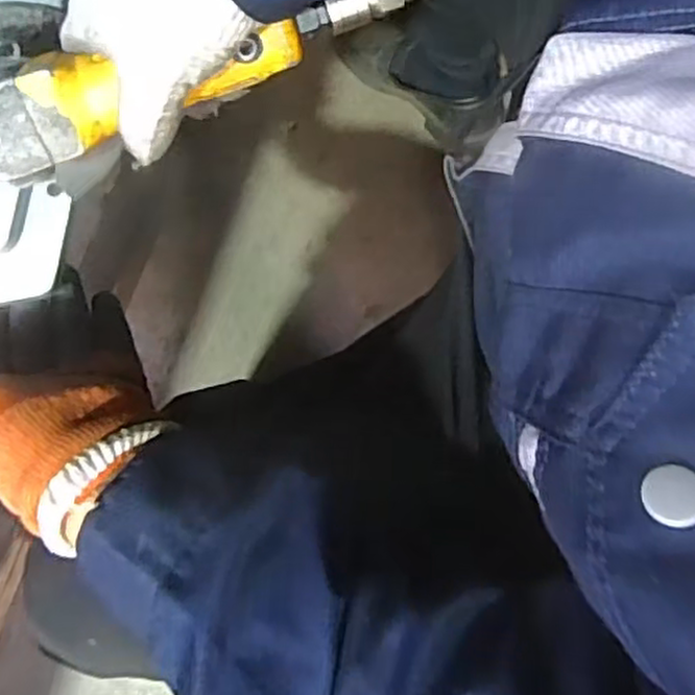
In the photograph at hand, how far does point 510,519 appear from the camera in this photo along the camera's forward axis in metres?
0.347

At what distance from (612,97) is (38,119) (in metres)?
0.249

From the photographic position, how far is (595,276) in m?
0.215

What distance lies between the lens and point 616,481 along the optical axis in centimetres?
19.3

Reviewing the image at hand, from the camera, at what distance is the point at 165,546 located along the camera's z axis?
12.50 inches

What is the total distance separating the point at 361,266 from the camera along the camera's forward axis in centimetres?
89.3

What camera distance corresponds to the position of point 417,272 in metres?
0.899

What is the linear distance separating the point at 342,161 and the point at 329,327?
20.8cm

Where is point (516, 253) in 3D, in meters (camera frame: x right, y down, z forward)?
(0.056, -0.034, 0.250)

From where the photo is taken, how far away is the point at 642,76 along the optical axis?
0.190 m

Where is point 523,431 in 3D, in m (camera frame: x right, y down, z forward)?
(0.055, 0.023, 0.247)

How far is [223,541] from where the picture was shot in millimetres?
318

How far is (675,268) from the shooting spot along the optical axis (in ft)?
0.635

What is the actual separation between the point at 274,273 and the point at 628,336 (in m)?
0.709

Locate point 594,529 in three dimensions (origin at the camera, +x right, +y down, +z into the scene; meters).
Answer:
(0.060, 0.041, 0.196)
